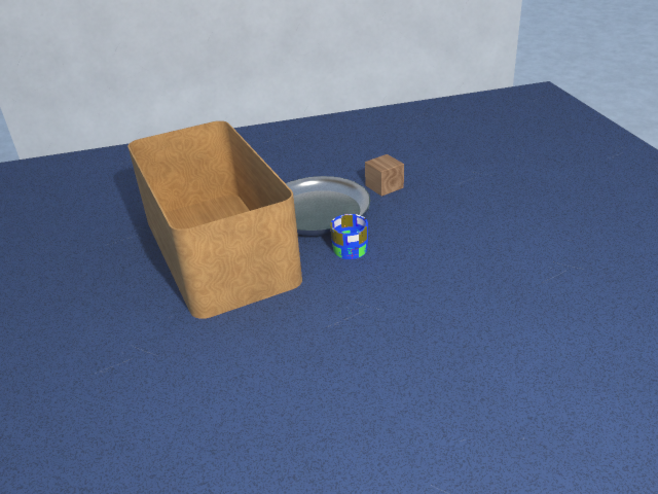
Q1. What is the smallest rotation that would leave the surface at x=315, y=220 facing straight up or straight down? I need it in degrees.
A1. About 0 deg.

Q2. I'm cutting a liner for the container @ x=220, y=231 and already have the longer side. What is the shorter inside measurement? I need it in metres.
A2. About 0.135 m.

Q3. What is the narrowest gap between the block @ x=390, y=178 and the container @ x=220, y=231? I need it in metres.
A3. About 0.175 m.

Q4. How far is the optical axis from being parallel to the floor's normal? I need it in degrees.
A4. About 56 deg.

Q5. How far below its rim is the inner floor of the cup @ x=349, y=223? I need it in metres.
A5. About 0.036 m.

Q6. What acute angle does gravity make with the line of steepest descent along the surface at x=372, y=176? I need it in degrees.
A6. About 0 deg.

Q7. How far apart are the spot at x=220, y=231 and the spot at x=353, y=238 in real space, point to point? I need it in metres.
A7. About 0.179 m.

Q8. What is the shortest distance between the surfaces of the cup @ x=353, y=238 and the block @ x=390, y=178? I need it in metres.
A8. About 0.117 m.

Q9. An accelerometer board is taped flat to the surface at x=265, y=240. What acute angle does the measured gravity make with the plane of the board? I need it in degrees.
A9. About 0 deg.

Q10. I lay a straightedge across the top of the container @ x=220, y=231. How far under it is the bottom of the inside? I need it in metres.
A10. About 0.117 m.

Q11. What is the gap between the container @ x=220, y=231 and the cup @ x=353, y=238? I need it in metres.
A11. About 0.054 m.

